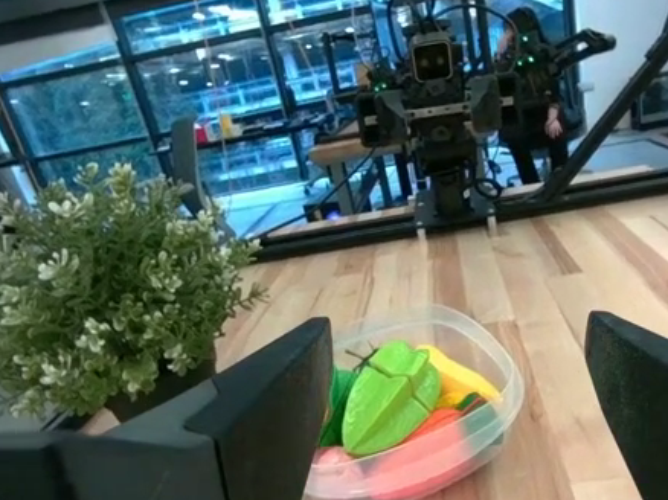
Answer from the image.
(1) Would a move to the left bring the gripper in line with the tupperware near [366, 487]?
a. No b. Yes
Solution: b
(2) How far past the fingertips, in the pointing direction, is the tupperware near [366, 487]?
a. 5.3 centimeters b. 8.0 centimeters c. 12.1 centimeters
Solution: c
